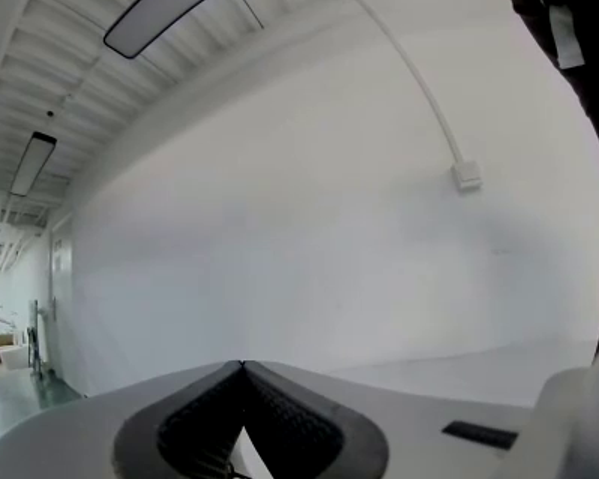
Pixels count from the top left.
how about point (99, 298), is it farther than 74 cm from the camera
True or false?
True
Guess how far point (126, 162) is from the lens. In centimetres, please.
The depth is 133.5 cm.
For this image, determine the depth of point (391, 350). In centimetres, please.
Roughly 73.0 cm.
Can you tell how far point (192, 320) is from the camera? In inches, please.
It's about 38.7 in away.
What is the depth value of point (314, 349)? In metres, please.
Estimated at 0.805 m.
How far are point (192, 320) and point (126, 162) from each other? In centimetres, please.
Approximately 130.3 cm.
